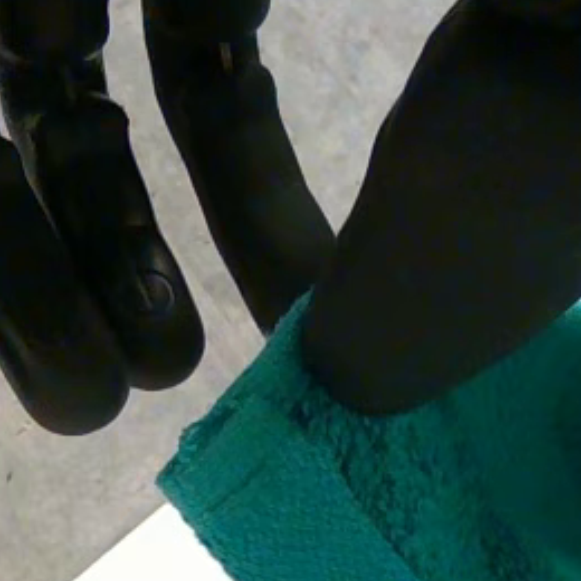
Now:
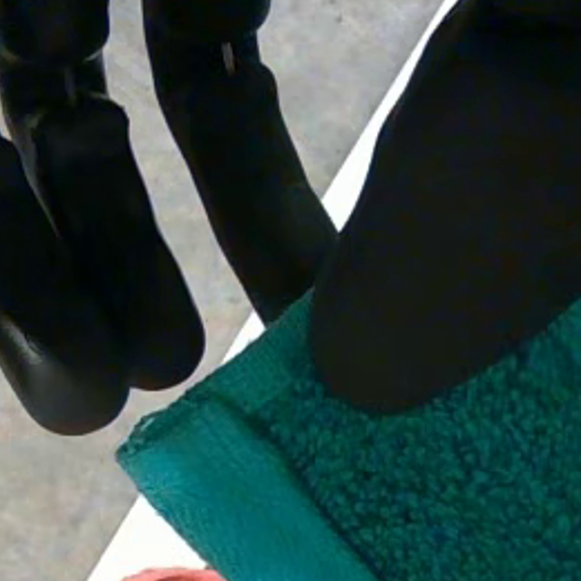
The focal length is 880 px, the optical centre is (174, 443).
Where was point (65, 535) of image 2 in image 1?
out of view
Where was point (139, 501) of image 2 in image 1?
out of view
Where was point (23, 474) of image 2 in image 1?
out of view
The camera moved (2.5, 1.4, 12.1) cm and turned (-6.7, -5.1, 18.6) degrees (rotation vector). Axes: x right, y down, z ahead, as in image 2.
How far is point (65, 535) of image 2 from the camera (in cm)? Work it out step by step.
Same point in image 1: out of view, so can't triangulate
Depth by eye ≈ 60.8 cm
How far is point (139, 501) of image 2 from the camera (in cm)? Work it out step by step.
Same point in image 1: out of view, so can't triangulate
Depth by eye ≈ 60.8 cm
